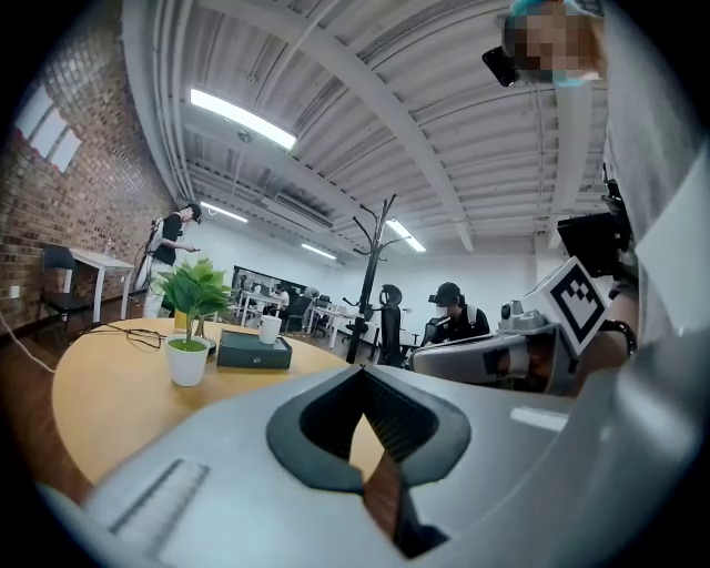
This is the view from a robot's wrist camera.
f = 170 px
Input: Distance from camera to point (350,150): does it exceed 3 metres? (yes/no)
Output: no
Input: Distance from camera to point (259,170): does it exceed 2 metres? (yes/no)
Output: yes
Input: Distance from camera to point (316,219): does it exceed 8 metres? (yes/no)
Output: no
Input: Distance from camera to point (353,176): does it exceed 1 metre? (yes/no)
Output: yes
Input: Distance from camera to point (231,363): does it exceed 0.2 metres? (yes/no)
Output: yes
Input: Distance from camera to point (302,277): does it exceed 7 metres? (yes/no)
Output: no
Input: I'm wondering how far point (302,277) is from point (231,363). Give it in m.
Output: 5.16
